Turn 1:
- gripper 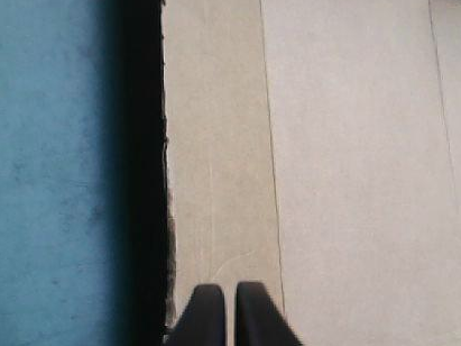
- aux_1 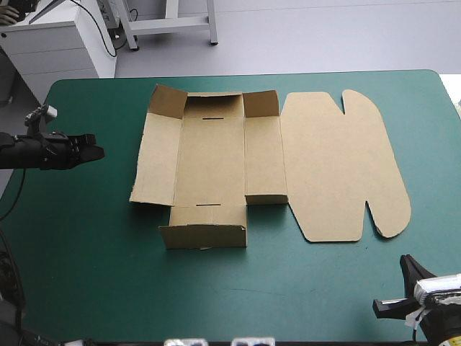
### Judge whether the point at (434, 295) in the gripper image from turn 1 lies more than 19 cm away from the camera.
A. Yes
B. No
A.

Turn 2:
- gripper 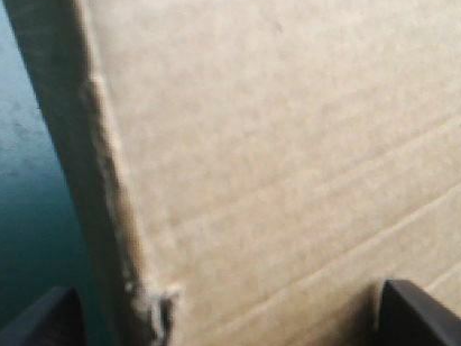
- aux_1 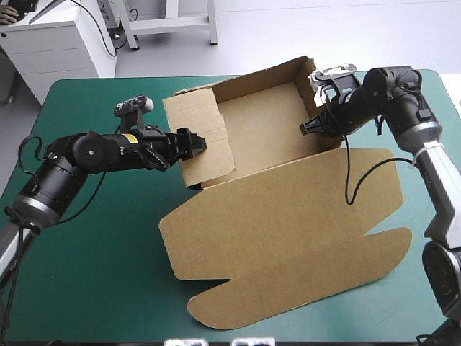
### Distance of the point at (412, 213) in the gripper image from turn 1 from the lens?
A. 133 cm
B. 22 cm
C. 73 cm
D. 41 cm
D.

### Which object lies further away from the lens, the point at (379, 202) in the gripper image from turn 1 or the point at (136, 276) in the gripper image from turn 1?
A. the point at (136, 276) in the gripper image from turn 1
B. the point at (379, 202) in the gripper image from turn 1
B.

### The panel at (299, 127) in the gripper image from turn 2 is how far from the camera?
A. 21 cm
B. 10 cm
B.

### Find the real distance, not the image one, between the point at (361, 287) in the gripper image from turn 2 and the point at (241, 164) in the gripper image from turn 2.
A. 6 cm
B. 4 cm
B.

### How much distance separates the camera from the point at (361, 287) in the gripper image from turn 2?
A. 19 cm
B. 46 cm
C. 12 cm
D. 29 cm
C.

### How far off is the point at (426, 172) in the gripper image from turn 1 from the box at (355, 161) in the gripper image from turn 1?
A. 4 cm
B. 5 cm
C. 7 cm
C.

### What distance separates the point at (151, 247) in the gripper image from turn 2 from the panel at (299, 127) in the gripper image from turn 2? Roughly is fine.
4 cm

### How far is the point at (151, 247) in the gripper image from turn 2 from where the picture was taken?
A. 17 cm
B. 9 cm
B.

